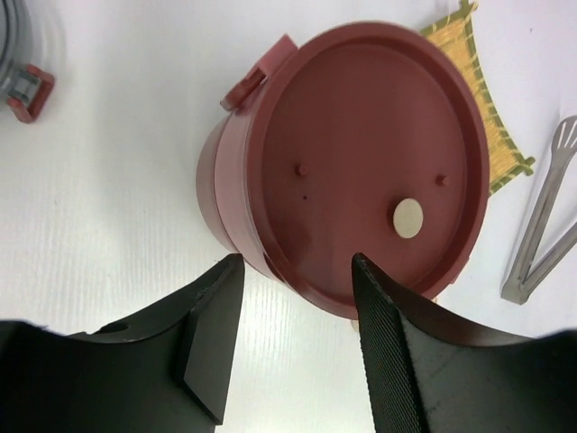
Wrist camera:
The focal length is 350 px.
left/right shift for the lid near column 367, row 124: 35mm to the right
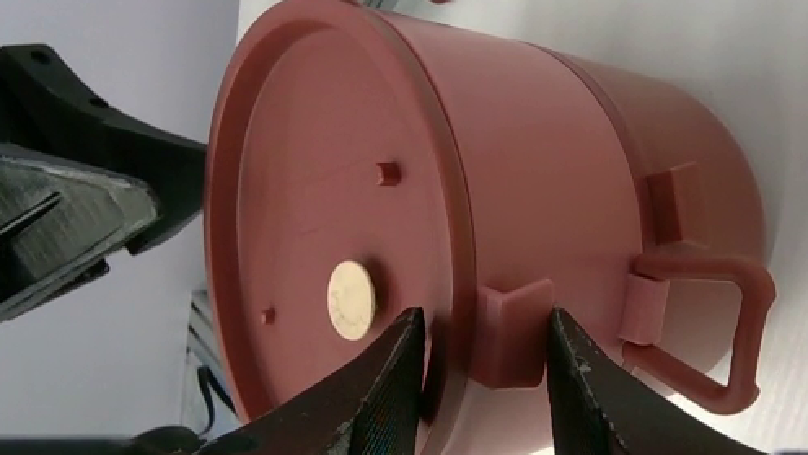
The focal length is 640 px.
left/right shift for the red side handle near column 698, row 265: 55mm to the right
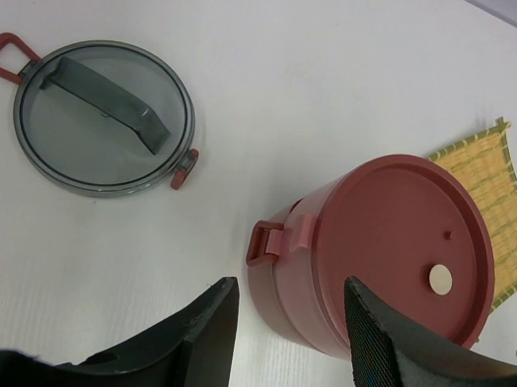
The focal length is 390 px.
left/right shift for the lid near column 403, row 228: 78mm to the right
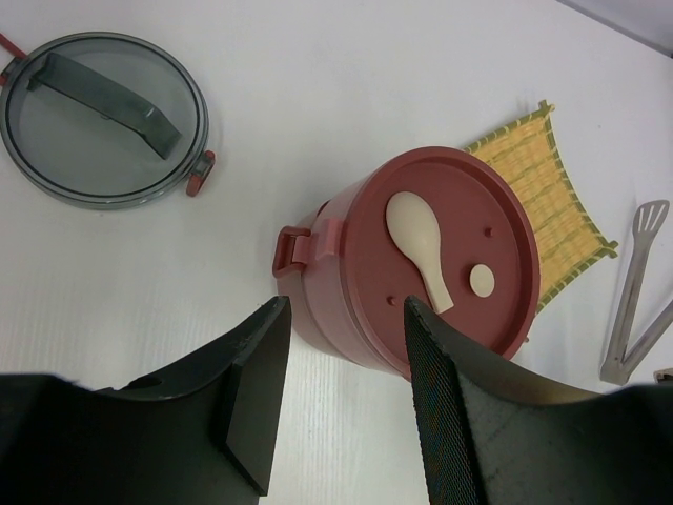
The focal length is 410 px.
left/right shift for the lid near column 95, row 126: 198mm to the left
